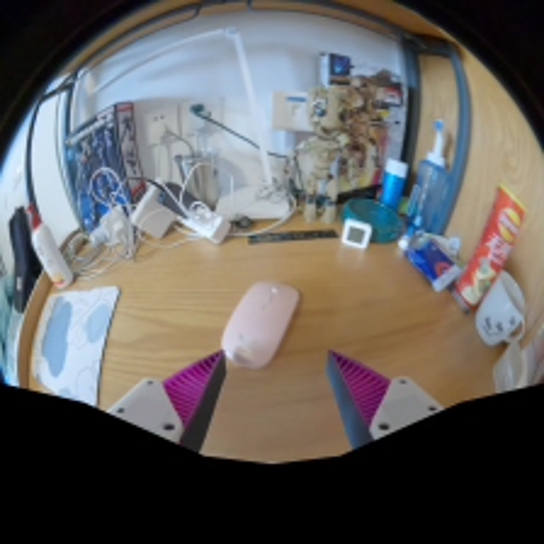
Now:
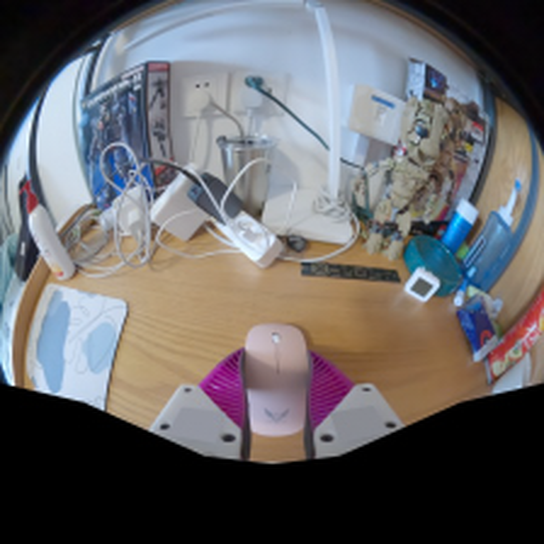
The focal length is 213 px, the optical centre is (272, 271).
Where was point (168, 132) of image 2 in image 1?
[137, 159]
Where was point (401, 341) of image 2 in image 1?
[342, 277]
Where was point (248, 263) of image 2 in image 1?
[208, 243]
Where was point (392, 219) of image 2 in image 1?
[320, 190]
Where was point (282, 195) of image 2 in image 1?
[232, 193]
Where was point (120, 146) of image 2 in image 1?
[103, 172]
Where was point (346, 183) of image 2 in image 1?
[281, 172]
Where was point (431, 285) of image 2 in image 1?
[363, 230]
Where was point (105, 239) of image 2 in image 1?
[96, 251]
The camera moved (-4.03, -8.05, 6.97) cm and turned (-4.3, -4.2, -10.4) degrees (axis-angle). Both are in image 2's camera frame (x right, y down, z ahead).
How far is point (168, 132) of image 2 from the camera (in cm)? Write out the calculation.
Same point in image 1: (137, 159)
Lens distortion: too large to triangulate
Depth by eye ≈ 30.0 cm
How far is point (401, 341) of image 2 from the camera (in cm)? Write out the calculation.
Same point in image 1: (342, 277)
Lens distortion: too large to triangulate
Depth by eye ≈ 21.9 cm
